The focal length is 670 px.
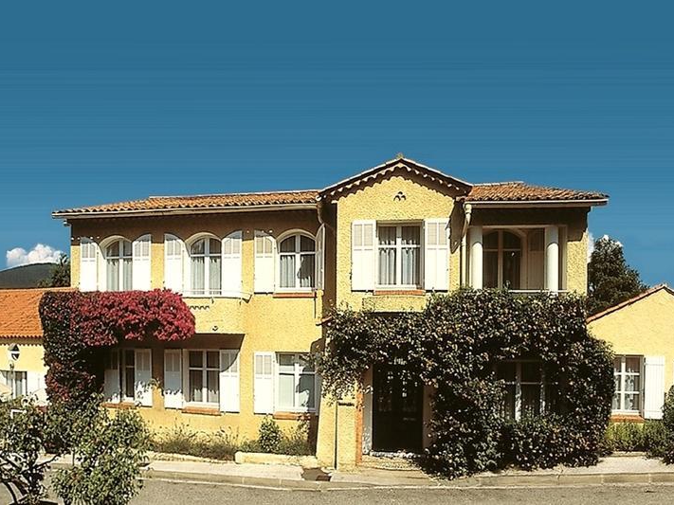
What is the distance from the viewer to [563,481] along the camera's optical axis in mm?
14805

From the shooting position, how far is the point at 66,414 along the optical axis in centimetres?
1111

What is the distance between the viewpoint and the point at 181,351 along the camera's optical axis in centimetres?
1995

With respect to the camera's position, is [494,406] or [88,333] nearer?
[494,406]

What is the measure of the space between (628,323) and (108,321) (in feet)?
44.8

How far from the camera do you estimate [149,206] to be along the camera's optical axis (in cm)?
2060

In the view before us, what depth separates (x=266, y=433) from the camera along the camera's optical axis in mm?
18466

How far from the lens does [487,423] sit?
51.1 ft

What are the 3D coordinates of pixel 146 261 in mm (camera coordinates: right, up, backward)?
(-5627, -253, -20480)

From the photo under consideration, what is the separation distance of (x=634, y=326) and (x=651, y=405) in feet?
6.61

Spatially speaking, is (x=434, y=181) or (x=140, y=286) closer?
(x=434, y=181)

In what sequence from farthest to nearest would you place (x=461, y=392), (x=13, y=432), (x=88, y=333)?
(x=88, y=333) → (x=461, y=392) → (x=13, y=432)

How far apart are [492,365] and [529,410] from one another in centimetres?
161

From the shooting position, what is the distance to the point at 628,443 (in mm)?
16197

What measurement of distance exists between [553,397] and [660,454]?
2.80 m

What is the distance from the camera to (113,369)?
20.7 metres

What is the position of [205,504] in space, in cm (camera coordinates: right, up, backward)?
(-271, -523, -1419)

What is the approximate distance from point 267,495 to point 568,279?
29.6 feet

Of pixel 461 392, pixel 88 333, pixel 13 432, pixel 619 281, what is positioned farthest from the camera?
pixel 619 281

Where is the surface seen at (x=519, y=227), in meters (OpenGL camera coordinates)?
(4.78, 0.65, -17.32)

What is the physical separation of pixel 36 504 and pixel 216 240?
32.3 feet

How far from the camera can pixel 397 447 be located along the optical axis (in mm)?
17195

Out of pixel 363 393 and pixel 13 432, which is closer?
pixel 13 432
